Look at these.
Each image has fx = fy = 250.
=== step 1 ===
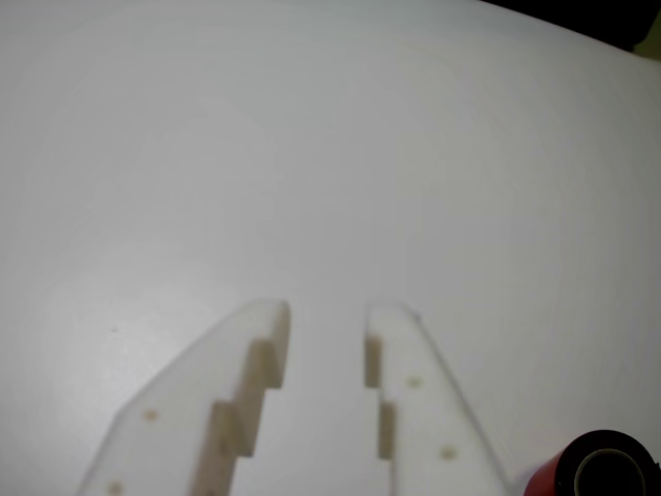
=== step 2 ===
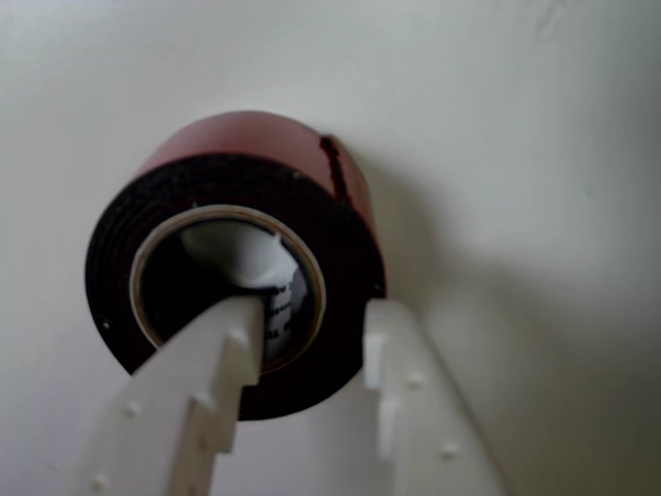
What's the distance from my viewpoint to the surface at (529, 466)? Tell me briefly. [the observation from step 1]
It's roughly 24.3 cm from the lens.
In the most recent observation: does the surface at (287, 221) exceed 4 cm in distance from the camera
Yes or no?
Yes.
